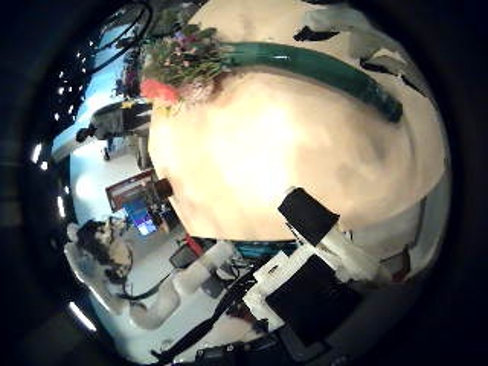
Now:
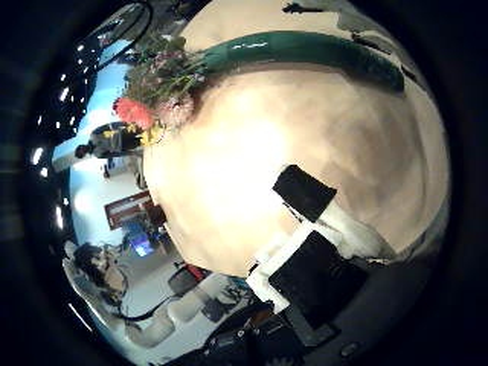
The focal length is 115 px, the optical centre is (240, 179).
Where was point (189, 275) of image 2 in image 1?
[190, 251]
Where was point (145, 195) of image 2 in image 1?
[147, 175]
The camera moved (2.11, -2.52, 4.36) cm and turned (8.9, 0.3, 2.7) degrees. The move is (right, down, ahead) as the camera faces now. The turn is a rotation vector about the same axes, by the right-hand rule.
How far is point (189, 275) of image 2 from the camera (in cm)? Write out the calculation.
Match in image 1: (190, 251)
Lens distortion: too large to triangulate
Depth by eye ≈ 164.2 cm
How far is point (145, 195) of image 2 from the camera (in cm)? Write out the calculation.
Match in image 1: (147, 175)
Lens distortion: too large to triangulate
Depth by eye ≈ 344.6 cm
